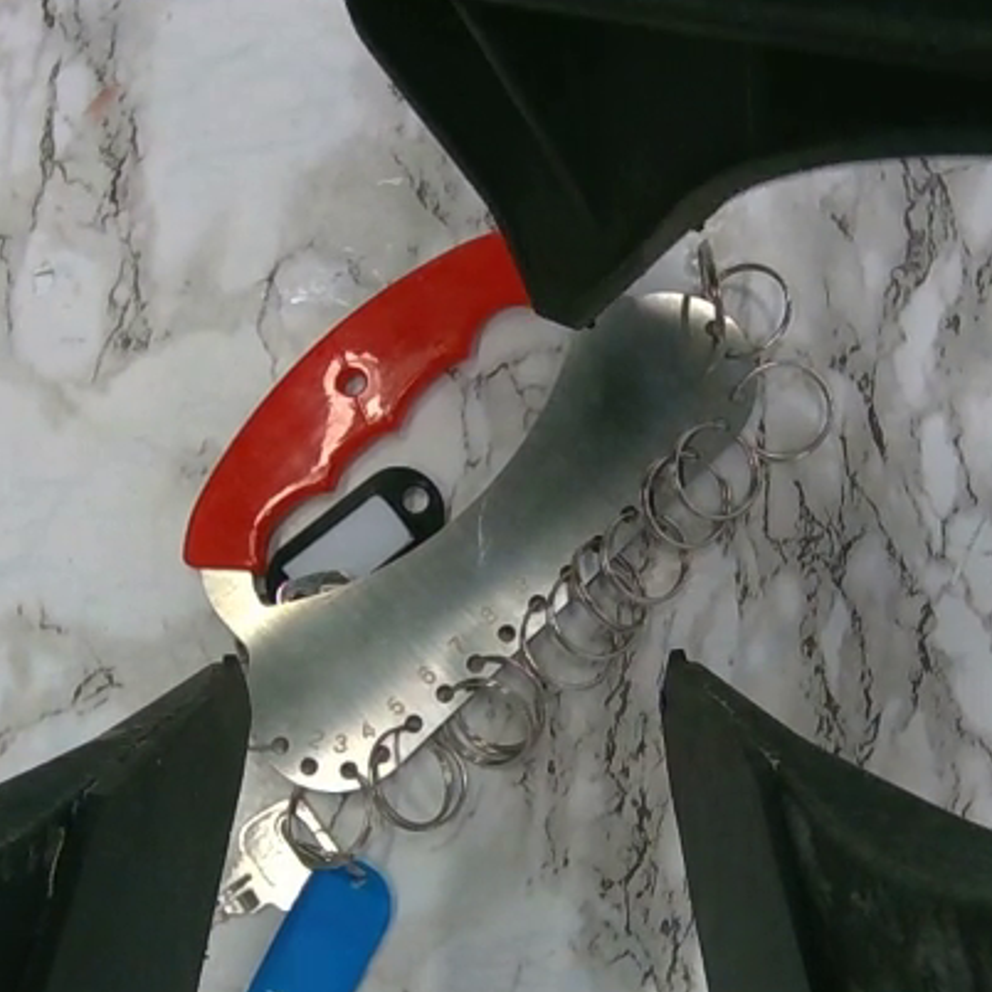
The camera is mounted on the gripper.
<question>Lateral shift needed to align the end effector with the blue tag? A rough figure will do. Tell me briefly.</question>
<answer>For the blue tag: 32 mm to the left.</answer>
